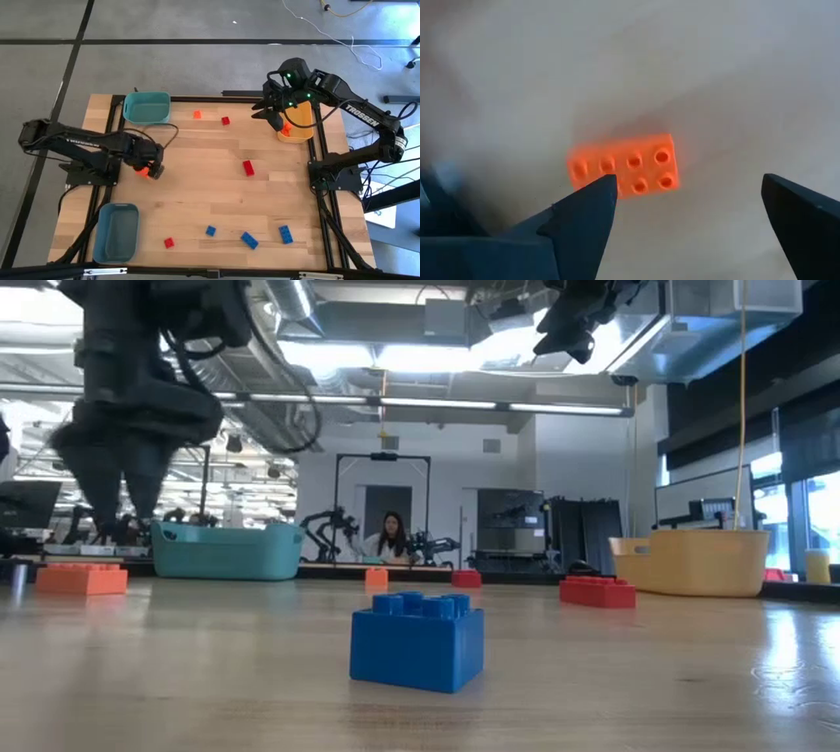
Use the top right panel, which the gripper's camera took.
### What's the straight-line gap from fingertip to the orange block at (625, 165)?
A. 5.3 centimetres
B. 9.5 centimetres
C. 3.0 centimetres
A.

